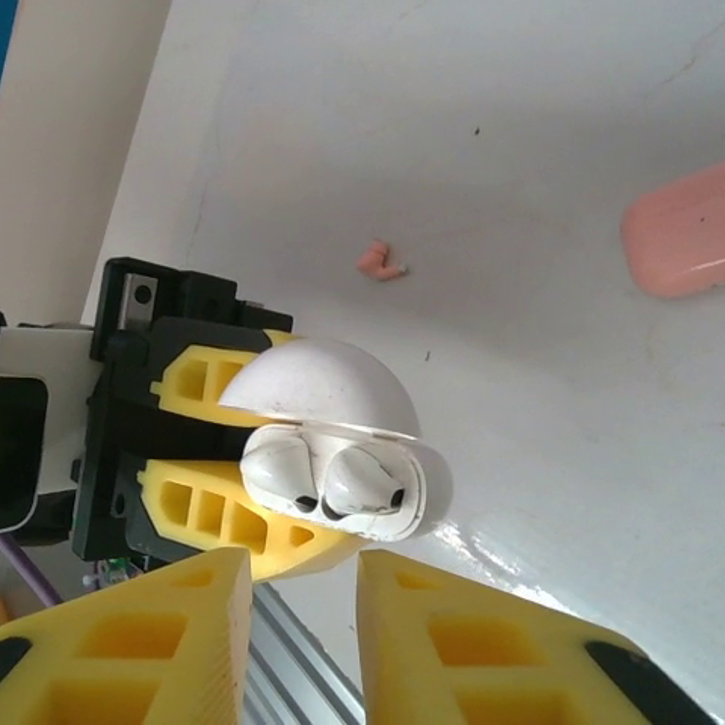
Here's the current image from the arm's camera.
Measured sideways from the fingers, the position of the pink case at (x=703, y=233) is 0.146 m right.
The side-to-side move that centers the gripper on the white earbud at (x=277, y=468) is 0.006 m left.
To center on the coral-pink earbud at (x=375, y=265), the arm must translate right.
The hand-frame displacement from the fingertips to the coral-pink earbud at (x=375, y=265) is 0.043 m right, 0.035 m down and 0.273 m forward.
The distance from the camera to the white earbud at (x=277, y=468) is 0.129 m.
